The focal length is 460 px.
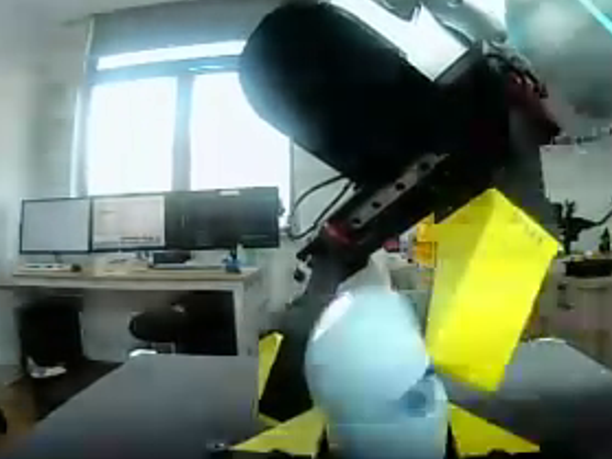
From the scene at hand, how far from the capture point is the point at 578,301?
1.398 m

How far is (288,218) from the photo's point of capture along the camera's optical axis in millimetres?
2916

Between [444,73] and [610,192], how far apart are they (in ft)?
10.031

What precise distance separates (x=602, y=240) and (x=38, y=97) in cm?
387.8

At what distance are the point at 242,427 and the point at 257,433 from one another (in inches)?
0.88

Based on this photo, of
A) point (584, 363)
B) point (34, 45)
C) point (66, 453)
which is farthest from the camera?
point (34, 45)

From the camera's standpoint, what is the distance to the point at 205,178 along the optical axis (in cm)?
301.6

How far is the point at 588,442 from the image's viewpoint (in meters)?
0.317

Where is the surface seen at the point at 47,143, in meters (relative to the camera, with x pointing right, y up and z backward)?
(-1.883, 0.600, -2.909)

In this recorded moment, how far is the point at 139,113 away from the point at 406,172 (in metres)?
3.203

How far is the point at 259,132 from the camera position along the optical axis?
2989mm

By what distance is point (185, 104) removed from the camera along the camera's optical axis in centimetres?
301.7

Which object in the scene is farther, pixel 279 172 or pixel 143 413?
pixel 279 172

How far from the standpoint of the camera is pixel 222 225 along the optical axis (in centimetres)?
257.2

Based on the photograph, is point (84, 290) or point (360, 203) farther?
point (84, 290)

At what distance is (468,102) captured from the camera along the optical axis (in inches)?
5.59

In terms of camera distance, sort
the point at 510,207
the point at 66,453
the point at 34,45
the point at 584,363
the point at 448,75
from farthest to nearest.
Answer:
1. the point at 34,45
2. the point at 584,363
3. the point at 66,453
4. the point at 448,75
5. the point at 510,207

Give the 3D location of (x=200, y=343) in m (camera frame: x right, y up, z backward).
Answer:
(-0.507, -0.529, -2.099)

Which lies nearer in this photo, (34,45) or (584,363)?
(584,363)

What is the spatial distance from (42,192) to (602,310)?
333.1 cm

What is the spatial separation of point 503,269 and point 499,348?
0.055 ft

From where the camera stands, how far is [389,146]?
180 millimetres

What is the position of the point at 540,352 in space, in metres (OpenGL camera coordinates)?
(0.342, -0.185, -0.603)
